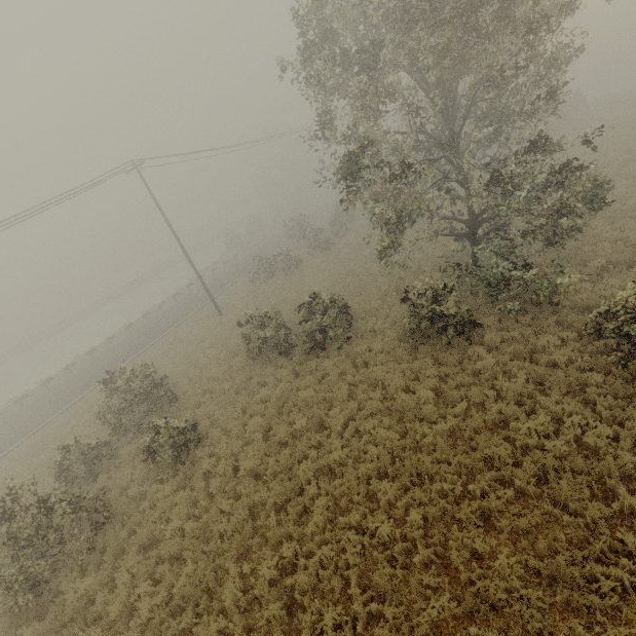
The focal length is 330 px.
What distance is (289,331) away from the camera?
18270 mm

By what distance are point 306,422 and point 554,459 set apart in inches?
306

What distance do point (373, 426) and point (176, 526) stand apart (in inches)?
279

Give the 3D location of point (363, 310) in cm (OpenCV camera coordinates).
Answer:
(250, -40, 1822)

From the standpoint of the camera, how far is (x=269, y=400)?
14.7 meters

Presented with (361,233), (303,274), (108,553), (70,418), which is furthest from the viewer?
(361,233)

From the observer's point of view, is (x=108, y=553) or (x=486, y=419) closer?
(x=486, y=419)

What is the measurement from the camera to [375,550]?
26.4 ft

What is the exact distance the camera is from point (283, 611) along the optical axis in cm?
725

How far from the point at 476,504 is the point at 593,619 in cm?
237

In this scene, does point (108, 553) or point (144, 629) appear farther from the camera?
point (108, 553)

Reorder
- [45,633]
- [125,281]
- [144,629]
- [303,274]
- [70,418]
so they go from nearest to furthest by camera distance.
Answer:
[144,629] < [45,633] < [70,418] < [303,274] < [125,281]

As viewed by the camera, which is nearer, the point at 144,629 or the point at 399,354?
the point at 144,629

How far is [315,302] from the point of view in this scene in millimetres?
15730

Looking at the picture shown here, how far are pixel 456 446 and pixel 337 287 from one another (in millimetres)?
14278

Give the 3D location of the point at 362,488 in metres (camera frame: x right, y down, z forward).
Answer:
(1.24, 4.80, 9.23)

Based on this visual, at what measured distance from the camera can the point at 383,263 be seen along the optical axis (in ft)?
44.9

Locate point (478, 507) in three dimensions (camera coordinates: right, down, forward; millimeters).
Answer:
(3806, 4492, 7811)

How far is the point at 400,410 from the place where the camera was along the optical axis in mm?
11250

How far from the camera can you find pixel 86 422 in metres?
19.1

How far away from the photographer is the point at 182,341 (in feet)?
82.8

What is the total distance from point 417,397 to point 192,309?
25.4 m
